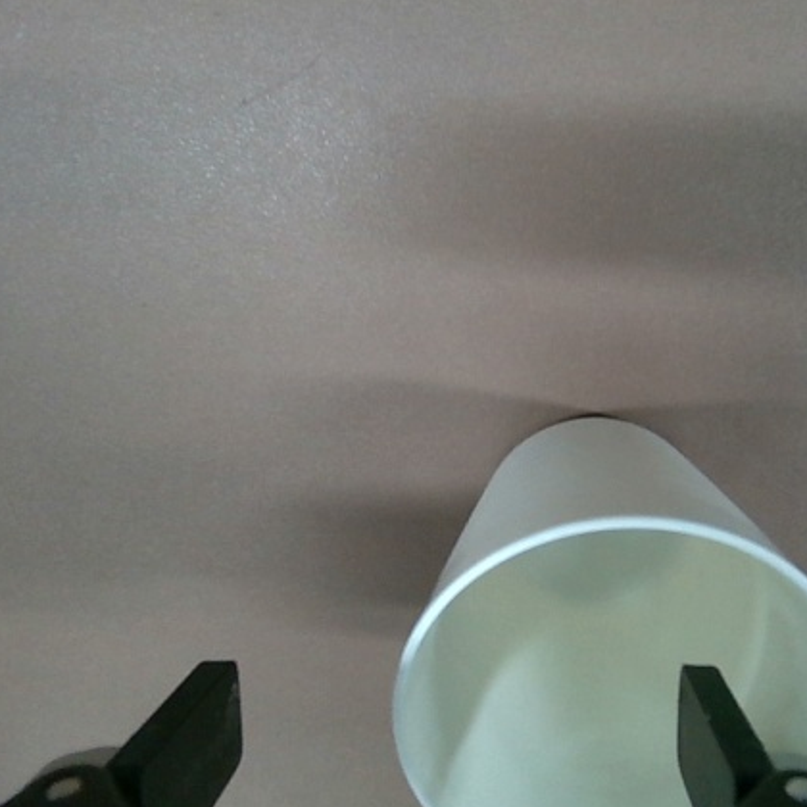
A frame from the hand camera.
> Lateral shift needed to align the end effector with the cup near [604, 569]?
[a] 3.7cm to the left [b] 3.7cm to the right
[b] 3.7cm to the right
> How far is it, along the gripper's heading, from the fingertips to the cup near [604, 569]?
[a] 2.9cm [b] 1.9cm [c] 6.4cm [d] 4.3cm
[d] 4.3cm
